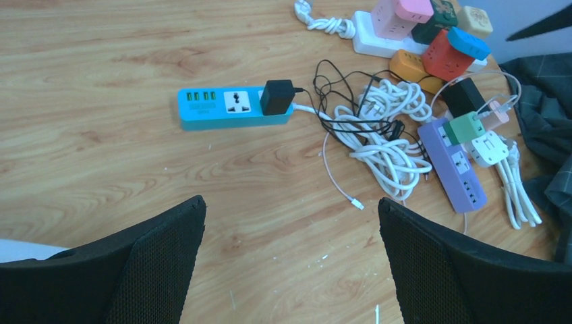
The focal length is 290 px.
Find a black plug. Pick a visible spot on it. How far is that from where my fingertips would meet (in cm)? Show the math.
Where the fingertips would meet: pixel (289, 201), depth ≈ 14.9 cm
Black plug: pixel (278, 92), depth ≈ 37.2 cm
Forward = object depth − fingertip depth = 37.2 − 14.9 = 22.3 cm
Right of the fingertips ≈ -1.5 cm
Down from the fingertips ≈ -11.1 cm
Straight-line distance = √(forward² + right² + down²) = √(22.3² + (-1.5)² + (-11.1)²) = 25.0 cm
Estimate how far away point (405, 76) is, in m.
0.53
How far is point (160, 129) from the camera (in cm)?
39.4
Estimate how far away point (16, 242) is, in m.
0.23
